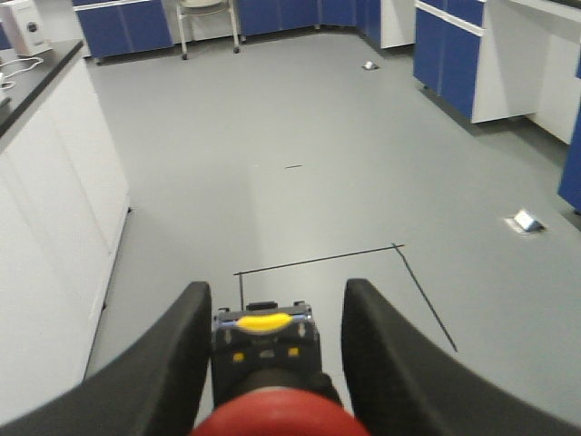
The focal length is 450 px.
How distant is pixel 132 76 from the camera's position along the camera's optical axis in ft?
13.108

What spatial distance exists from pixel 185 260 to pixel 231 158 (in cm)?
83.0

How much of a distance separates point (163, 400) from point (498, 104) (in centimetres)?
249.9

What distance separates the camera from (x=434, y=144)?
230.3 cm

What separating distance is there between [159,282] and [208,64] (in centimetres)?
279.3

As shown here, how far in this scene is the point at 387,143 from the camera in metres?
2.374

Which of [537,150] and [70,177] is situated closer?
[70,177]

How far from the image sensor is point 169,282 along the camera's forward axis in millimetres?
1662

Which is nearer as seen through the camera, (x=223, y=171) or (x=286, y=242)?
(x=286, y=242)

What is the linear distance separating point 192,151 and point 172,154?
11.9 cm

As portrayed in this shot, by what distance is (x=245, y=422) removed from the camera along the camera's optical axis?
8.0 centimetres

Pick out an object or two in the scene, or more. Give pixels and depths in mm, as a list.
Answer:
- push-button switch [266, 351]: 107 mm
- red cap [277, 420]: 80 mm

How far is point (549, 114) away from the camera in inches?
87.89

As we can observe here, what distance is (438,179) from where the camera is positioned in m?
2.026

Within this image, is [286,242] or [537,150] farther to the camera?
[537,150]

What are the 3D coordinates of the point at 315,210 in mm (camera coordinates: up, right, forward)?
(-51, 157, 1934)

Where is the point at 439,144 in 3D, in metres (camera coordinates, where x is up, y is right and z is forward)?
(0.274, 0.819, 2.296)

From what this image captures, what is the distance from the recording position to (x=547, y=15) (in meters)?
2.017
